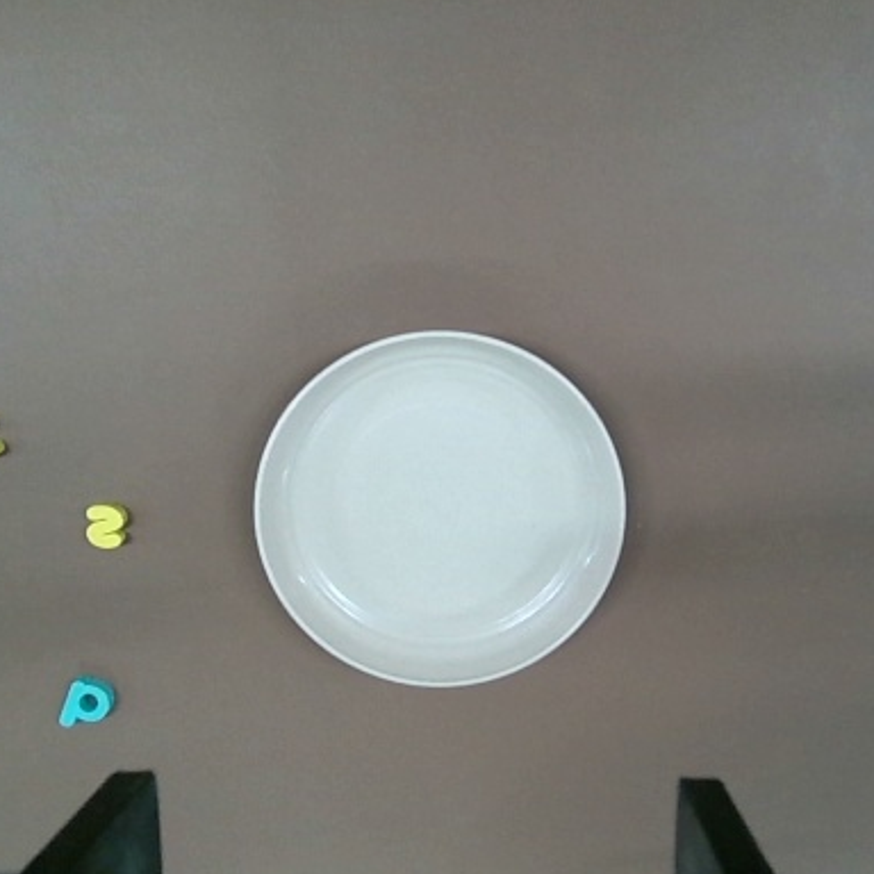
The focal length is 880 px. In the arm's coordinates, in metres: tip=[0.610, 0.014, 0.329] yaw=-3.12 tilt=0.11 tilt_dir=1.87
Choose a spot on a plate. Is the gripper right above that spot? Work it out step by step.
Plate: at (440, 483)
Going straight down, the gripper lands at: (440, 456)
Error right in the picture ≈ 0.000 m
Error up in the picture ≈ -0.016 m
Picture right, in the arm's axes = (cos(yaw), sin(yaw)) = (cos(-3.12), sin(-3.12)) = (-1.000, -0.022)
Picture up, in the arm's axes = (-sin(yaw), cos(yaw)) = (0.022, -1.000)
Move = error right · picture right + error up · picture up = 0.000 · (-1.000, -0.022) + (-0.016) · (0.022, -1.000) = (0.000, 0.016) m
Goal = tip + move = (0.610, 0.014) + (0.000, 0.016) = (0.610, 0.030) m
Length of the move = √(0.000² + 0.016²) = 0.016 m
Lined up (within 0.02 m)? 0.016 < 0.02, so yes
